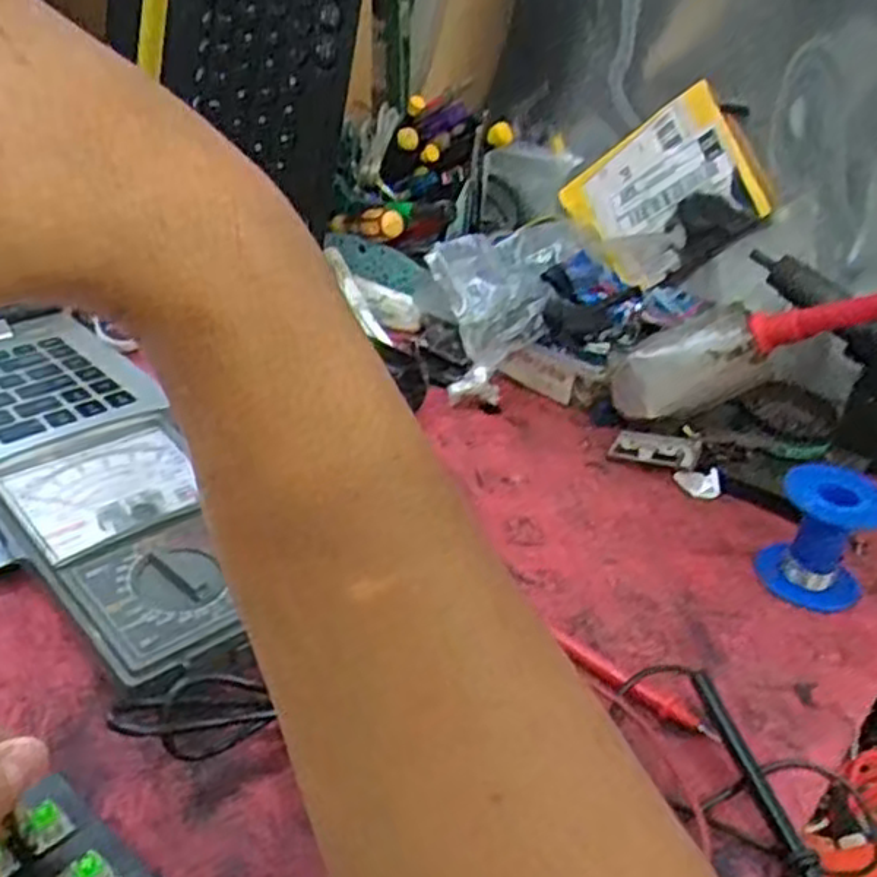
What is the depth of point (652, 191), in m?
0.681
